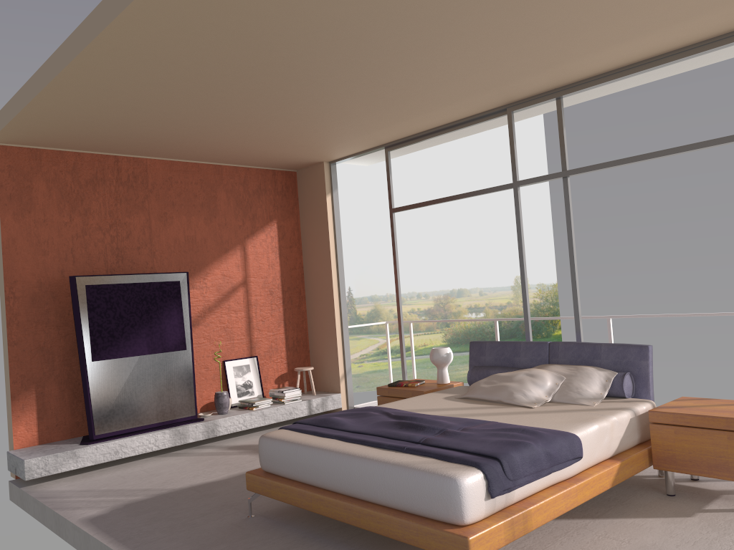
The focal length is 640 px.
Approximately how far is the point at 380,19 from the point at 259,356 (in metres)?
4.83

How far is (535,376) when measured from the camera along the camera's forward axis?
485cm

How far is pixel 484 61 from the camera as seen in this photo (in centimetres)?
481

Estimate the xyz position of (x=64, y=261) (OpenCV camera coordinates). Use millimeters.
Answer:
(-3017, -139, 6333)

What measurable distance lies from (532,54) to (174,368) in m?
4.52

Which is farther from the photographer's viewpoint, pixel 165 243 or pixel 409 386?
pixel 165 243

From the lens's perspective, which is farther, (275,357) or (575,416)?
(275,357)

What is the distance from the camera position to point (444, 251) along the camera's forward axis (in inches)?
986

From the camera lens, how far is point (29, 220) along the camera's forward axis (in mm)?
6146

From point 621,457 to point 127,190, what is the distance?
5432 millimetres

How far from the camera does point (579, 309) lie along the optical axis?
5598 millimetres

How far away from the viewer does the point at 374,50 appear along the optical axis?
4.42m

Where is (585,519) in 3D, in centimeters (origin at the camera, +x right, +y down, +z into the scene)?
(133, 149, 388)

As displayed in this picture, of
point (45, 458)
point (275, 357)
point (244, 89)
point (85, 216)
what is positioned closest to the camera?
point (244, 89)

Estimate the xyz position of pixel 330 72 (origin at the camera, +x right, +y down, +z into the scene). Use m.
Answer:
(-0.28, -1.53, 4.79)

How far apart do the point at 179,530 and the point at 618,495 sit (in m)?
2.95

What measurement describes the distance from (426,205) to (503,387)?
2612 millimetres

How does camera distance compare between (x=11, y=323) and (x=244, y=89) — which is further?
(x=11, y=323)

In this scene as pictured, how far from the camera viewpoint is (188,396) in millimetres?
6605

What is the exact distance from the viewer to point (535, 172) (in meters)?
25.3

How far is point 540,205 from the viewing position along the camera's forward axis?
82.9ft

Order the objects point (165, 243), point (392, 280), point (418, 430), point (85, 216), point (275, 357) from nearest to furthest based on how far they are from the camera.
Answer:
point (418, 430) < point (85, 216) < point (165, 243) < point (275, 357) < point (392, 280)

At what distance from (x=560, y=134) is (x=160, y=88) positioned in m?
3.40
